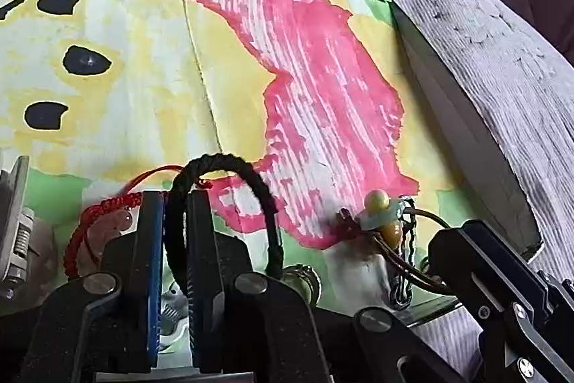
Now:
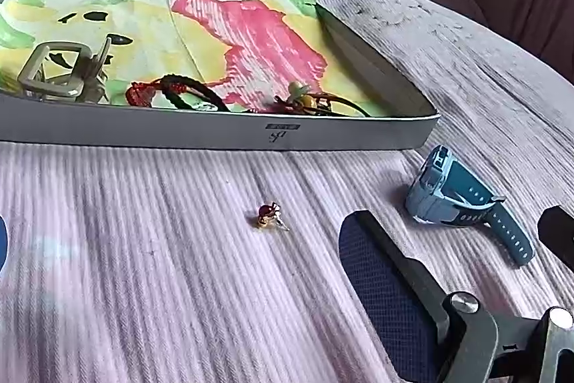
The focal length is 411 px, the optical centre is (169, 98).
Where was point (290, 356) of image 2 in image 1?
out of view
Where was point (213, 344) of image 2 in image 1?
out of view
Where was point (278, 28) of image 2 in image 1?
[341, 38]
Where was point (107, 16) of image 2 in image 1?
[77, 4]
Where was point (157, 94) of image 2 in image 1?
[137, 219]
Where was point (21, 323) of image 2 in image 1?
out of view
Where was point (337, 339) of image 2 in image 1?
out of view
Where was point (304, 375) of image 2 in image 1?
out of view
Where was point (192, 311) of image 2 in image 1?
out of view
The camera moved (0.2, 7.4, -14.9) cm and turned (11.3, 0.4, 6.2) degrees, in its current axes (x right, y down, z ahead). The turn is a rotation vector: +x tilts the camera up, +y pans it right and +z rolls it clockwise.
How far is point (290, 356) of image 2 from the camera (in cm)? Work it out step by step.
In image 1: out of view, so can't triangulate
Depth: about 13.6 cm
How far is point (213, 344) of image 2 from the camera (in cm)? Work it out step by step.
In image 1: out of view, so can't triangulate
Depth: about 13.8 cm
